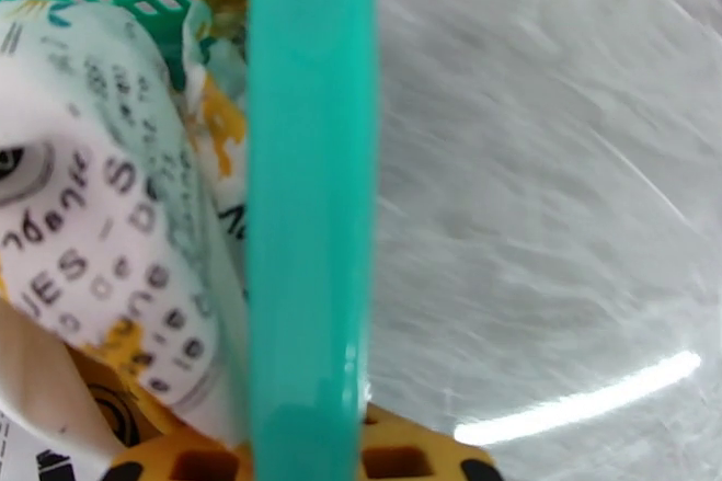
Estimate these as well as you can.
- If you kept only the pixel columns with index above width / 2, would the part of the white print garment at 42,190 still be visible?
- No.
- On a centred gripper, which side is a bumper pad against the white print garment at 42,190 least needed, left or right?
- Right.
